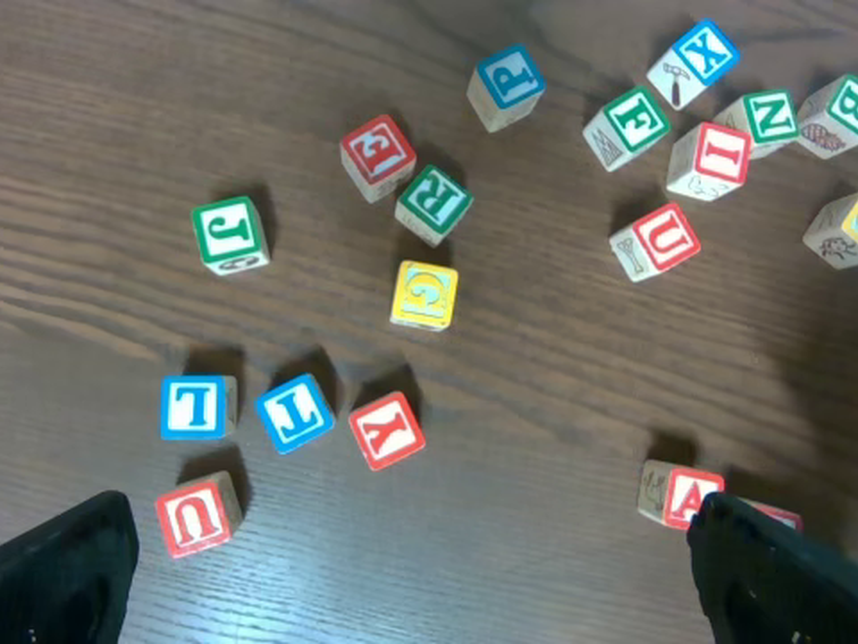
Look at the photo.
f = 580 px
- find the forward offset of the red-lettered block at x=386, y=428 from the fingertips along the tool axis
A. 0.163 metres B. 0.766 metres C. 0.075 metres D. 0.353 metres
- A
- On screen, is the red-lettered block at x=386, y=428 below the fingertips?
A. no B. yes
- A
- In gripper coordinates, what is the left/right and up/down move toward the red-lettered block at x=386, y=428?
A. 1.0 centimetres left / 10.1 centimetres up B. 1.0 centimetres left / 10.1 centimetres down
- B
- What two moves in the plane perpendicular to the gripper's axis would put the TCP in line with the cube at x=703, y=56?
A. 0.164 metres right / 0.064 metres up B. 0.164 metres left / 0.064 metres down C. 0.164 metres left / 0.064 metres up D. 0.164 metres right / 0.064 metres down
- A
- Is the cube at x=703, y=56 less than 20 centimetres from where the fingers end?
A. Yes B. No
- B
